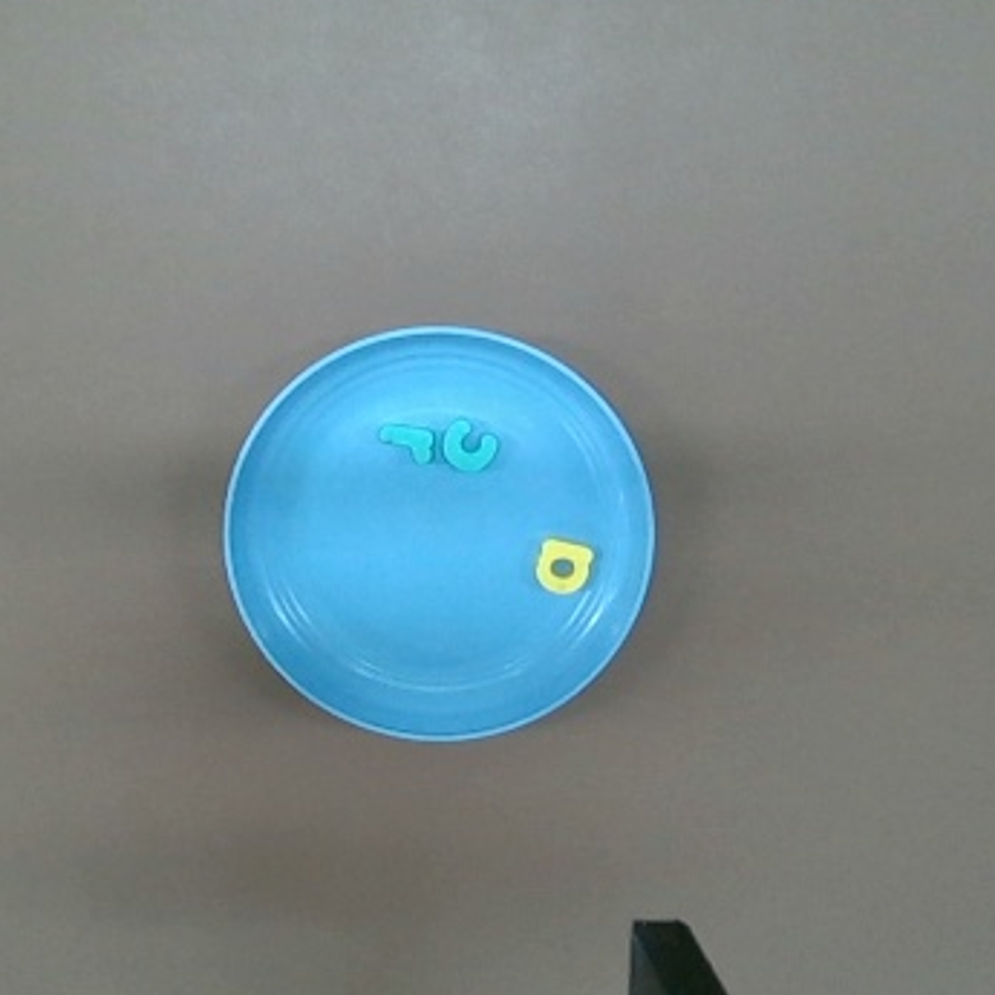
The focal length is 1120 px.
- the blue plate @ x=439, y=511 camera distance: 0.53 meters.
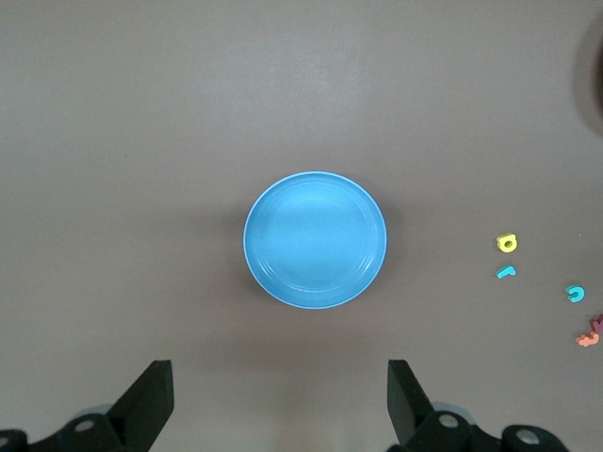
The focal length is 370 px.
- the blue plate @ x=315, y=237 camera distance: 0.52 meters.
